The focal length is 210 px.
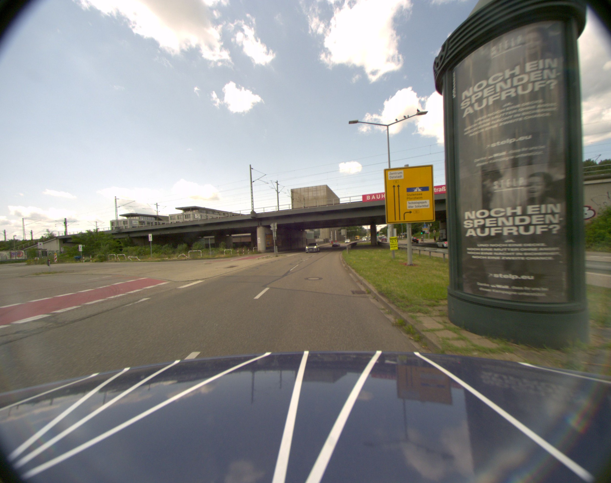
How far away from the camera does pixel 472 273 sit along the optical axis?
3.04m

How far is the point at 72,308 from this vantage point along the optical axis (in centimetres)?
614

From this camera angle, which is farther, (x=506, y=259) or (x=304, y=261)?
(x=304, y=261)

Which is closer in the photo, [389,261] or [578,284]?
[578,284]

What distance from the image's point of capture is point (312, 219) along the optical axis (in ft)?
121

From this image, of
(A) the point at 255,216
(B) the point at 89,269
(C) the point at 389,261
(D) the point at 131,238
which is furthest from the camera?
(D) the point at 131,238

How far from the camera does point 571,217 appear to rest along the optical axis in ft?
8.50

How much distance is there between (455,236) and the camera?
330cm

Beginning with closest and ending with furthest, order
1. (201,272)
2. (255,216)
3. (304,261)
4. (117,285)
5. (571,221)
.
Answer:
(571,221) < (117,285) < (201,272) < (304,261) < (255,216)

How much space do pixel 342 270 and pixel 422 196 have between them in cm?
583

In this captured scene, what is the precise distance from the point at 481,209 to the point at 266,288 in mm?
6808

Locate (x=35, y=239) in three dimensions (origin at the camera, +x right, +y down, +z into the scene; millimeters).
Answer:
(-90074, -1639, 71175)

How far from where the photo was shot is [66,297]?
25.9 ft

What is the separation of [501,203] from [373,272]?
7.48 metres

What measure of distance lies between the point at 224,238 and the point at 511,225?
75.1 meters

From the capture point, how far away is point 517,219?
2670 millimetres

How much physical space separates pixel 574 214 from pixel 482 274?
1148 mm

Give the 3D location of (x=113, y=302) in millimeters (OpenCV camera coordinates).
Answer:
(-5947, 1803, 6597)

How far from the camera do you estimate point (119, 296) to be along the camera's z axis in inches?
298

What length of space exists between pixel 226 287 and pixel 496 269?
811cm

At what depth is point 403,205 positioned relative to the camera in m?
11.5

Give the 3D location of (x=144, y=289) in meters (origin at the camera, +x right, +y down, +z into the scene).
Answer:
(-6.65, 1.84, 8.77)

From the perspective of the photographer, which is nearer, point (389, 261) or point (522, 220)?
point (522, 220)
